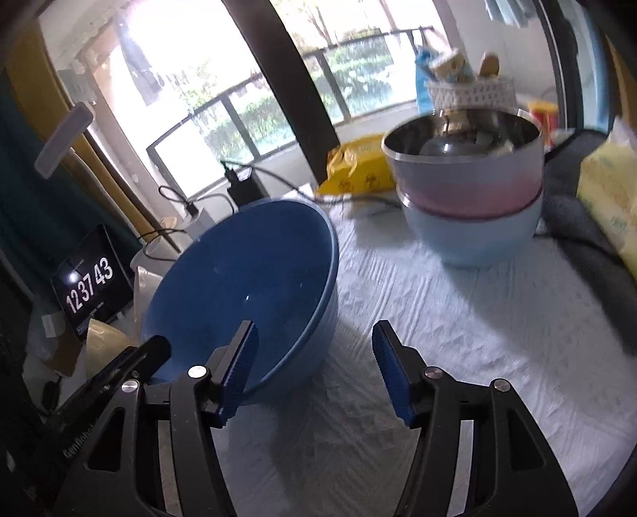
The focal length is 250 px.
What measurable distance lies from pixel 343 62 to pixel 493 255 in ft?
6.238

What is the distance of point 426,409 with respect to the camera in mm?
63

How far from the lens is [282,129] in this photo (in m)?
1.679

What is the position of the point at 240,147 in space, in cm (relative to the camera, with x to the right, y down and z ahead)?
(-58.2, -87.2, 170.2)

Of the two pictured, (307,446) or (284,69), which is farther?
(284,69)

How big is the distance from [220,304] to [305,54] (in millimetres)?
1838

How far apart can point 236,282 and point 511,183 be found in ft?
0.729

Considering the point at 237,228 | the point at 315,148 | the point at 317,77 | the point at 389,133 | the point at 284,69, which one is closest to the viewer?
the point at 389,133

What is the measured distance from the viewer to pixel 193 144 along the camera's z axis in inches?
63.17

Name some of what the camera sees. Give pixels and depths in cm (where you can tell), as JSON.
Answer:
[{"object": "tissue pack", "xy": [609, 199]}, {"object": "white basket", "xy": [470, 91], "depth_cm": 17.5}]

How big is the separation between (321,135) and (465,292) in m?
0.350

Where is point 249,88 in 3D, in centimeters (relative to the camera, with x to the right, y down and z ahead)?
(-48.3, -125.5, 142.2)

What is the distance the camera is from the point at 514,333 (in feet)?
0.378

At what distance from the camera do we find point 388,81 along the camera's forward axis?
1.491 metres

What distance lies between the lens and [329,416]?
0.136 metres

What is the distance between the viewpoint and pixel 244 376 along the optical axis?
94 mm

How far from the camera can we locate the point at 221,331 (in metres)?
0.200
